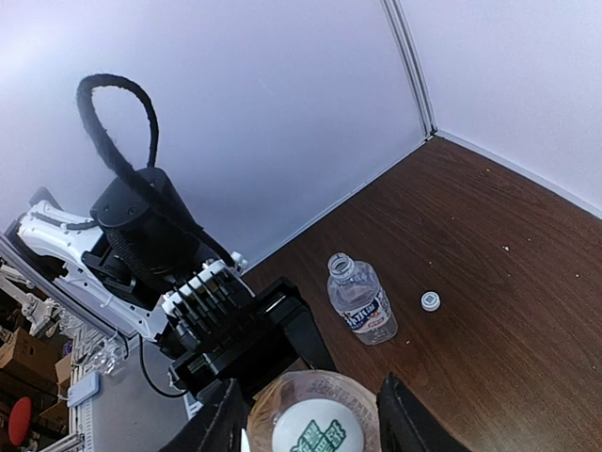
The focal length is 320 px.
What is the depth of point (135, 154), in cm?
54.2
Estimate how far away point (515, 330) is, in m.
0.38
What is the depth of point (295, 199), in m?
0.74
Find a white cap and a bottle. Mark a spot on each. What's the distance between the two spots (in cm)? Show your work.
White cap: at (312, 423), depth ≈ 9.0 cm
Bottle: at (358, 297), depth ≈ 38.4 cm
Gap in the image plane ≈ 6.8 cm
Depth gap = 38.4 − 9.0 = 29.4 cm
Distance = √(gap in the image plane² + depth gap²) = √(6.8² + 29.4²) = 30.2 cm
